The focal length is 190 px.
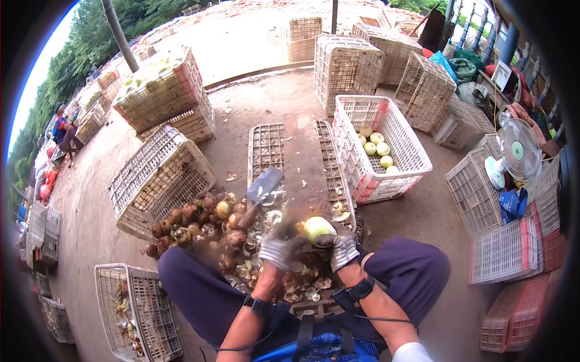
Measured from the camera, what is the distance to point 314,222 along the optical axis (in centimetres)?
43.1

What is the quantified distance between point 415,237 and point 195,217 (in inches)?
43.97

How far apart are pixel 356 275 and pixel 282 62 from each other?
1796mm

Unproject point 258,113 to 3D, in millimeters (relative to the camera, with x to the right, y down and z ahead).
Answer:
(-214, -539, 1209)

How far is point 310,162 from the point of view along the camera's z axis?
0.65 m

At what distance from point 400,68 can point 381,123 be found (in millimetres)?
760

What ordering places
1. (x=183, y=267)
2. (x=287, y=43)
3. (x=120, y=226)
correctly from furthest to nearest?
(x=287, y=43), (x=120, y=226), (x=183, y=267)

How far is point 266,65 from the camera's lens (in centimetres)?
144.0

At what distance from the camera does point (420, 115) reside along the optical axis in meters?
1.02

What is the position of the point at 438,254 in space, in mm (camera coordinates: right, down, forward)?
(377, 161, 334)

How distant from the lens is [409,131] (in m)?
0.76

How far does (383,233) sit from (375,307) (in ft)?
1.88

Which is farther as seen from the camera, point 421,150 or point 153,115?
point 153,115

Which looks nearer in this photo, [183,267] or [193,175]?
[183,267]

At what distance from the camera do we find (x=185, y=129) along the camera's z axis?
3.291ft

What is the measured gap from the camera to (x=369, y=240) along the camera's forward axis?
2.686ft

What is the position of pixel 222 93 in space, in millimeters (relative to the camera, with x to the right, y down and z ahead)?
(-551, -814, 1326)

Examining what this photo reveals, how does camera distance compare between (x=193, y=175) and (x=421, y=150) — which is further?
(x=193, y=175)

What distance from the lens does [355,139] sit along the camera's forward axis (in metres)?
0.74

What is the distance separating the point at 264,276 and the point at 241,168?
76.9 centimetres

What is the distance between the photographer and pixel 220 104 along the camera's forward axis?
127.2cm

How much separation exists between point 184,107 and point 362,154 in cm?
95.7

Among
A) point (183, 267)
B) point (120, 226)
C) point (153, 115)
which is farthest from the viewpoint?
point (153, 115)
